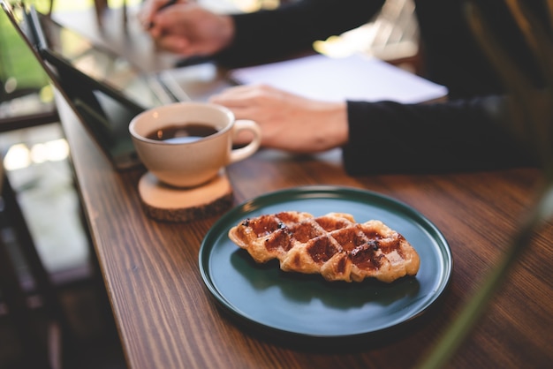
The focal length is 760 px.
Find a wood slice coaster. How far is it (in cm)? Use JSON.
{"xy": [185, 199], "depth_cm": 72.1}
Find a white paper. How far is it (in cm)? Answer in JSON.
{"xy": [343, 79], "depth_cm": 98.8}
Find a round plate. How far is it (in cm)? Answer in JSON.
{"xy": [313, 290], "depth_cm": 60.7}
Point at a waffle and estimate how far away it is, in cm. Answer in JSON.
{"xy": [328, 246], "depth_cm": 63.7}
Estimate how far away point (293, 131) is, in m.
0.803
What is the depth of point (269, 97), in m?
0.815
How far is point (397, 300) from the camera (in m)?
0.593
